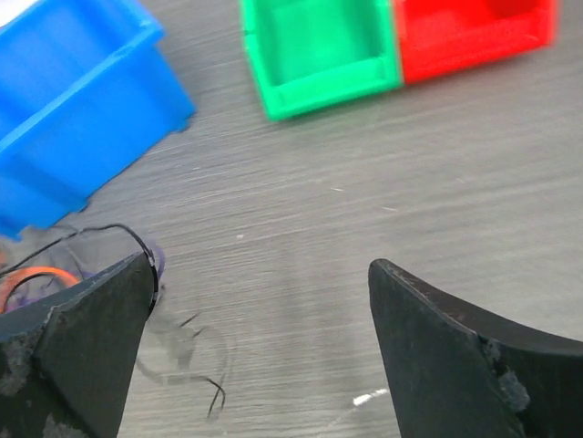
Which way should I jog the tool to line it up with the blue bin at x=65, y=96, left or right? Answer: Left
Compute the depth of the blue bin in camera coordinates. Answer: 31.7 centimeters
